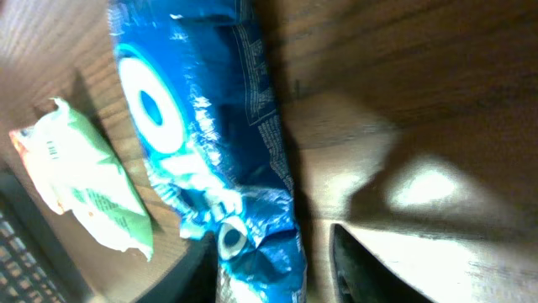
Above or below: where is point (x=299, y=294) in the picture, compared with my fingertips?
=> below
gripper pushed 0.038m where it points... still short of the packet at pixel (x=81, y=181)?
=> yes
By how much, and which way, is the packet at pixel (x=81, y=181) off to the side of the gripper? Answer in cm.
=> 13.2 to the left
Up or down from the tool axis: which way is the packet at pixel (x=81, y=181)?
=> down
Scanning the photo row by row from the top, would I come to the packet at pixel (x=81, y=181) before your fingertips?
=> yes
